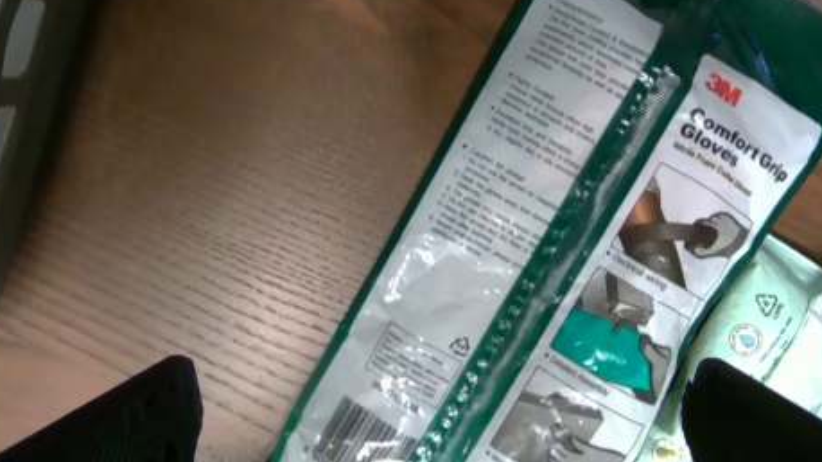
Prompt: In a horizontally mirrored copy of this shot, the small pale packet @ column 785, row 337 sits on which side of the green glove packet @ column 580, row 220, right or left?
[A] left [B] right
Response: [A] left

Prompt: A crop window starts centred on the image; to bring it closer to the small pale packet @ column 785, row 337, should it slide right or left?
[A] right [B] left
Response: [A] right

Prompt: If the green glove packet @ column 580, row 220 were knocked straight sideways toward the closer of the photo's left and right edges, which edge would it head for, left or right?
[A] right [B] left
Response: [A] right

